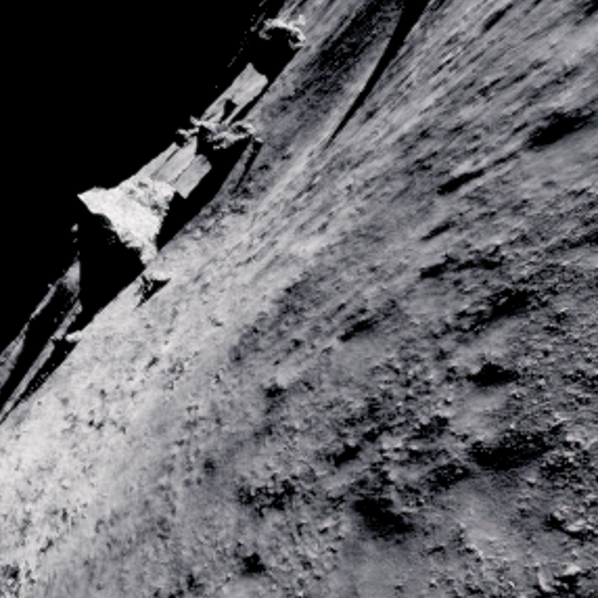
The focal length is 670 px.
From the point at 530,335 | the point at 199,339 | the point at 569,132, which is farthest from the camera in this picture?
the point at 199,339

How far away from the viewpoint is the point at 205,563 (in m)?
10.1

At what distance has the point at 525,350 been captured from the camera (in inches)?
282

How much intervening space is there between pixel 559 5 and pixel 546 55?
1.72 meters

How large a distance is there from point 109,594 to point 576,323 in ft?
32.7

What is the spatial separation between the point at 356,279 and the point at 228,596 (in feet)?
20.5

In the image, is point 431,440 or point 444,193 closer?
point 431,440

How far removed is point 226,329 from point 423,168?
8020mm

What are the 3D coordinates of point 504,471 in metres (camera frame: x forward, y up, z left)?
(6.30, -1.62, -1.90)

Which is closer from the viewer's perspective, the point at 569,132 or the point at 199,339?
the point at 569,132

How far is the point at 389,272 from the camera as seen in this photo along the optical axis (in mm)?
11571

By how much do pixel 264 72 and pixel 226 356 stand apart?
59.4 m

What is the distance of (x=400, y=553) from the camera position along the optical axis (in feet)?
22.1

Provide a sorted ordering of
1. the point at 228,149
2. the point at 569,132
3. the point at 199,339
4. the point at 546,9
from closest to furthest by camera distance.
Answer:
the point at 569,132 → the point at 546,9 → the point at 199,339 → the point at 228,149

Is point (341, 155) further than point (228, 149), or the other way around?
point (228, 149)

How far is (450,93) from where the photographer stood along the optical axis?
1565 cm

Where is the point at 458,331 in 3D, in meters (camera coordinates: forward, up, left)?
(8.50, -0.42, -1.97)

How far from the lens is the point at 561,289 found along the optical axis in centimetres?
734

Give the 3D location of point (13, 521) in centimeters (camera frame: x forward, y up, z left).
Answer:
(2316, -804, 1033)

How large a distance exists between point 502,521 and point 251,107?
6490cm

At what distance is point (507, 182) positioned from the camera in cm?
998

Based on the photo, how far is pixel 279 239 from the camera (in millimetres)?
22904

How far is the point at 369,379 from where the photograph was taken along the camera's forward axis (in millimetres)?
9648
